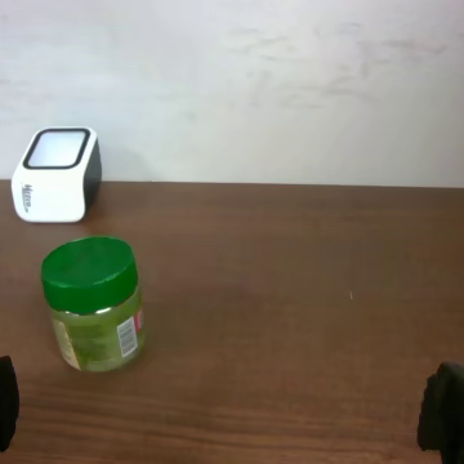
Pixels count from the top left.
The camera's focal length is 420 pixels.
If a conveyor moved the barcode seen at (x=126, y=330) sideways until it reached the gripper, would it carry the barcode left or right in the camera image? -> right
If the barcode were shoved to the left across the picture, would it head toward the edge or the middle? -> the edge
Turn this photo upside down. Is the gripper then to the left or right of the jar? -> left
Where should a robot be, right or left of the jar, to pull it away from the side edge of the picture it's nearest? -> right
